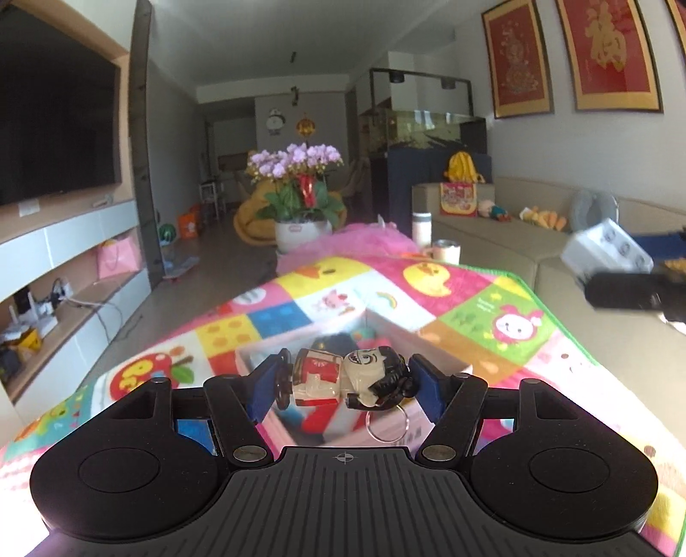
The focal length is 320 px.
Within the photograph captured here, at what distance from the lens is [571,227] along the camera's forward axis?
1.44 m

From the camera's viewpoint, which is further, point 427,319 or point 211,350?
point 427,319

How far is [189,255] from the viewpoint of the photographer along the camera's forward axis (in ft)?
10.23

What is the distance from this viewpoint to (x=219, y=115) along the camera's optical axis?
5.22 meters

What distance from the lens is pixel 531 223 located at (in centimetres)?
164.8

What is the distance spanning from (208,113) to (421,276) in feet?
19.94

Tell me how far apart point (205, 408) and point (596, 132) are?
7.450 ft

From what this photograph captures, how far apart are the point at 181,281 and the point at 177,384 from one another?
7.461 feet

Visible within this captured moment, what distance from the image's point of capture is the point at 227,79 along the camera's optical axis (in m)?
4.47

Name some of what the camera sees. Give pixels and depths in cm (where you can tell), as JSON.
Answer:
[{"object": "charger", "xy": [607, 251]}, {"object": "colourful cartoon cloth", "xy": [472, 313], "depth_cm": 58.6}, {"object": "small toy figure keychain", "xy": [350, 377], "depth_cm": 12.7}, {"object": "open box", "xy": [427, 347]}]

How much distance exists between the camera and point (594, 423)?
0.06 metres

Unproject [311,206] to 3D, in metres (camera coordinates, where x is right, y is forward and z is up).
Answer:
(-0.134, 1.323, 0.323)

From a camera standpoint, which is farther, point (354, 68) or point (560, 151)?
point (354, 68)

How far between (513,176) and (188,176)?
4451 millimetres

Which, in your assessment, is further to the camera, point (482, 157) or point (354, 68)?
point (354, 68)

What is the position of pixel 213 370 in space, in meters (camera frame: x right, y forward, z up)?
(-0.186, 0.419, -0.125)

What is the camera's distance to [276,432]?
253mm

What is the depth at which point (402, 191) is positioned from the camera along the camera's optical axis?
2.34 meters
